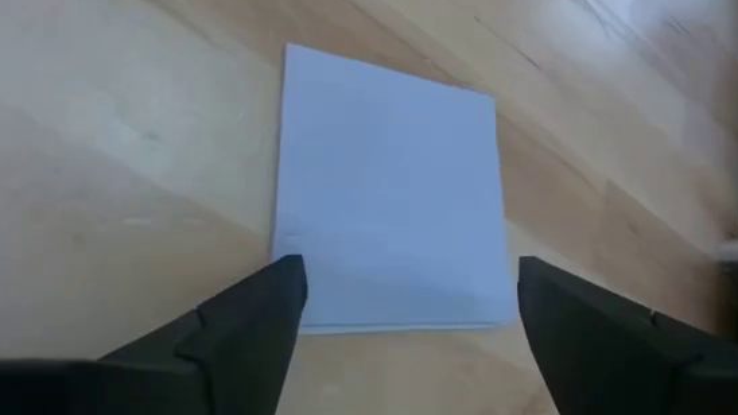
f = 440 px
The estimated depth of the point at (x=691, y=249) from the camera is 195 mm.
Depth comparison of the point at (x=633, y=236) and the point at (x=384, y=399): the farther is the point at (x=633, y=236).
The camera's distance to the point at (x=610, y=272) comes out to 167 mm.
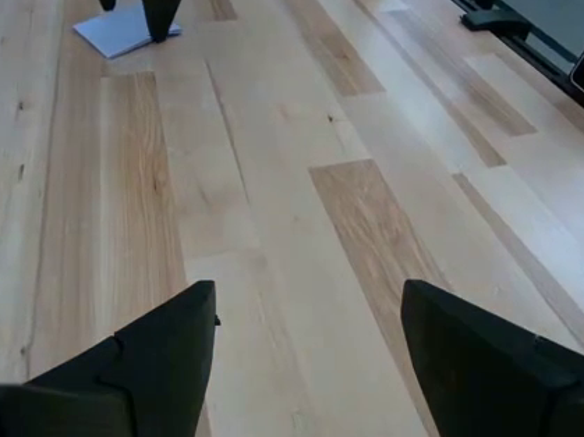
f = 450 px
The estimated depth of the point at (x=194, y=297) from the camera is 94 mm.
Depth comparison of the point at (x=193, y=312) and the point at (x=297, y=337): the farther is the point at (x=297, y=337).
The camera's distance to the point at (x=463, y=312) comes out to 86 mm.
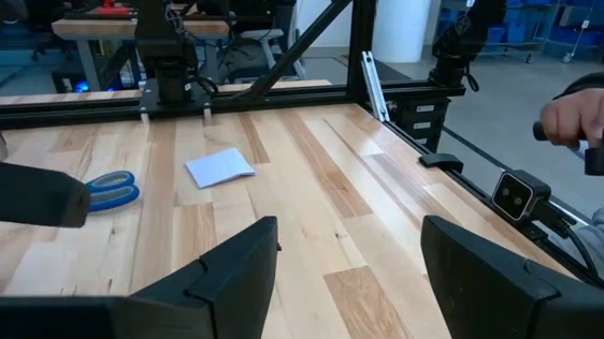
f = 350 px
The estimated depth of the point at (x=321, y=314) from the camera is 284 mm.
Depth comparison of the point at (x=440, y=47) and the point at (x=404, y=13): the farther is the point at (x=404, y=13).
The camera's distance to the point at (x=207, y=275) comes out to 69 mm.
